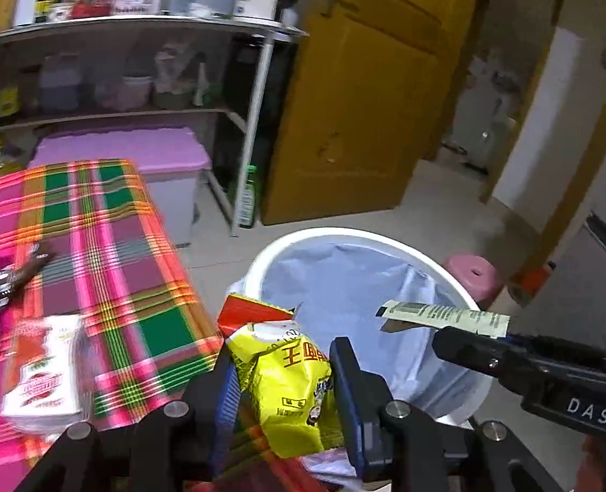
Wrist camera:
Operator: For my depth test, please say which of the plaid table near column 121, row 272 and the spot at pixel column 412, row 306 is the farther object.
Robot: plaid table near column 121, row 272
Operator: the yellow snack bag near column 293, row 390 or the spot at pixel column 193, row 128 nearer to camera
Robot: yellow snack bag near column 293, row 390
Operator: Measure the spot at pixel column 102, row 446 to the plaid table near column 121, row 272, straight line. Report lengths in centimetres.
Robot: 21.8
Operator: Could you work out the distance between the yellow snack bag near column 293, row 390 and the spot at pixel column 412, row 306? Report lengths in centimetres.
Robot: 11.8
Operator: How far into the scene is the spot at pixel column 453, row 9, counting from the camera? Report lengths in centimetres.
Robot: 104.7
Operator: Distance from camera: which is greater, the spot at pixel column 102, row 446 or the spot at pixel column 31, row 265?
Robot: spot at pixel column 31, row 265
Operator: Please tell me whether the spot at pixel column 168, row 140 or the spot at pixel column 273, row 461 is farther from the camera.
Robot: spot at pixel column 168, row 140
